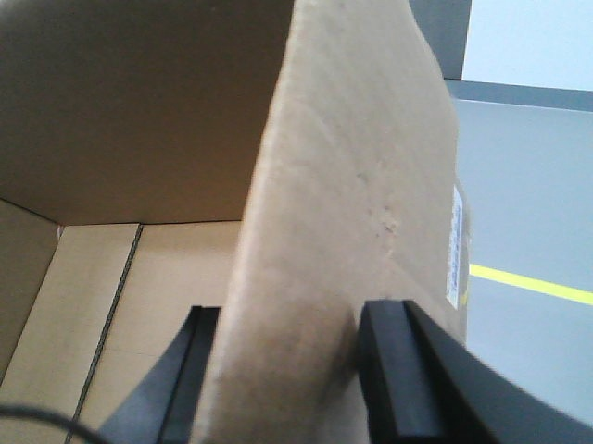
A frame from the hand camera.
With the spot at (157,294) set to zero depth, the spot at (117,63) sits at -7 inches.
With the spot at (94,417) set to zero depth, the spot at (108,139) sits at -2 inches.
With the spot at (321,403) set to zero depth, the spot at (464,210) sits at 6 inches.
